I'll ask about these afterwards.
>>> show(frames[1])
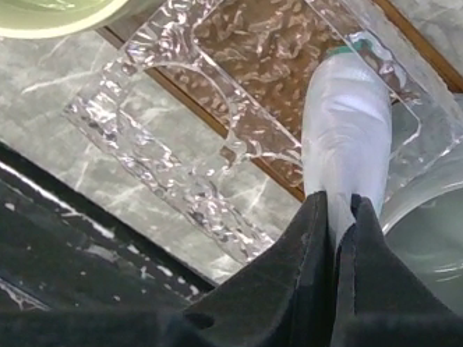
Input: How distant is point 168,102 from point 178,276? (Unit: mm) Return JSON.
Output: {"result_mm": 182}
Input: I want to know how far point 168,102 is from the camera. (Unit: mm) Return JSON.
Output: {"result_mm": 207}
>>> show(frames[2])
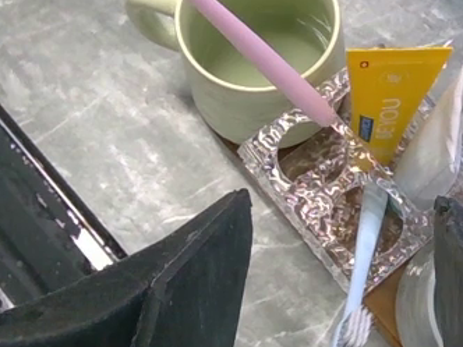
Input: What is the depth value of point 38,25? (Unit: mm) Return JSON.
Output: {"result_mm": 481}
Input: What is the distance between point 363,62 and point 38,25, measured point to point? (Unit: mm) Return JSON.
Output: {"result_mm": 305}
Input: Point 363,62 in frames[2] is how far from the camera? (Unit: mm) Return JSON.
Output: {"result_mm": 257}
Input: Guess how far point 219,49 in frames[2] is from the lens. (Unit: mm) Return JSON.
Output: {"result_mm": 413}
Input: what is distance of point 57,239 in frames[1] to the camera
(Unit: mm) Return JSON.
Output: {"result_mm": 365}
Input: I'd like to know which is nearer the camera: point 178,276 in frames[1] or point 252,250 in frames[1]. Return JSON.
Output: {"result": "point 252,250 in frames[1]"}
